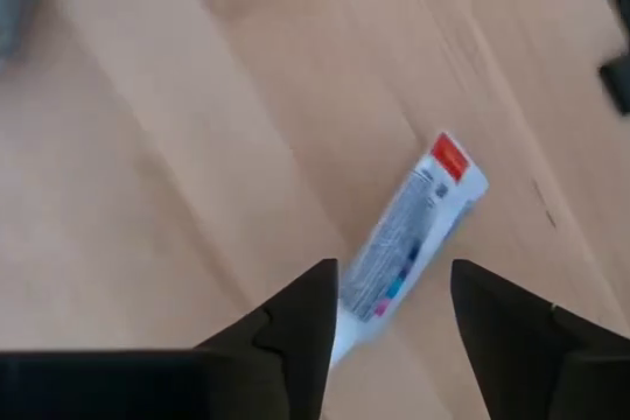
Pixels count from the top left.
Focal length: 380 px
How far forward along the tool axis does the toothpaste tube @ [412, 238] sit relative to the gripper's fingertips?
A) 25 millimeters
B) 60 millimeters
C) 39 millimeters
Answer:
C
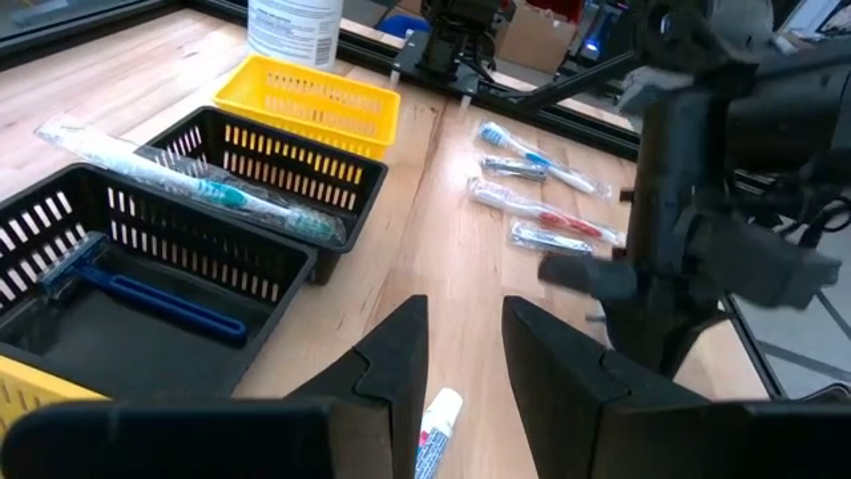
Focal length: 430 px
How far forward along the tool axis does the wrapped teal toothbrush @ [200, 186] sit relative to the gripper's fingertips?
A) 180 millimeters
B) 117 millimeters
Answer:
A
